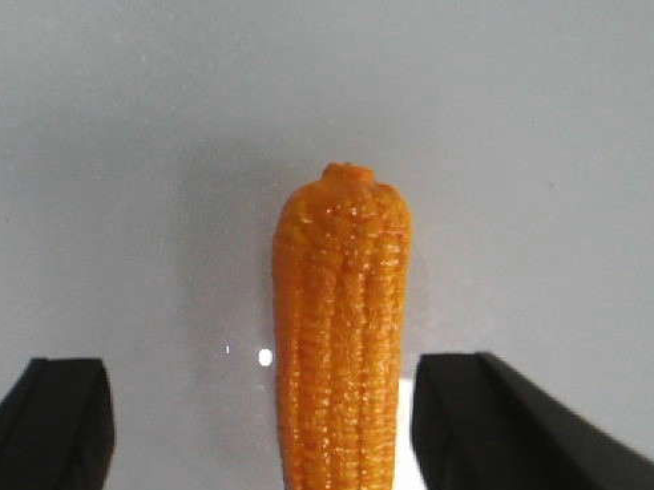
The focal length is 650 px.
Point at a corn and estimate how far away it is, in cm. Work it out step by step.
Position in the image: (340, 238)
Edges: (277, 359), (399, 367)
Apparent size = √((399 − 277)² + (367 − 359)²) = 122 px
Physical size ≈ 4.0 cm
Distance = focal length × physical size / apparent size = 650 × 4.0 / 122 = 21.3 cm
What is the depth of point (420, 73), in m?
0.252
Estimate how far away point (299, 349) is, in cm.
21.3
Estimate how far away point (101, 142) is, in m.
0.261
